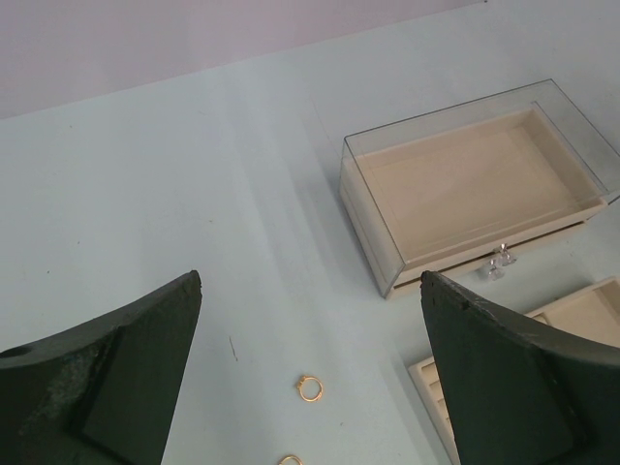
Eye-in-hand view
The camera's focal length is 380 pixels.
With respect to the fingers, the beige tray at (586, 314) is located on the right.
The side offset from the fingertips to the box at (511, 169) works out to 22 cm to the right.
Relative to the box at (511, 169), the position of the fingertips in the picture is lower.
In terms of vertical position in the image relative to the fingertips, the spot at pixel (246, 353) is further down.
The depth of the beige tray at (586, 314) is 38 cm.
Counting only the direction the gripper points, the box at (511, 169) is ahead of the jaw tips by 23 cm.
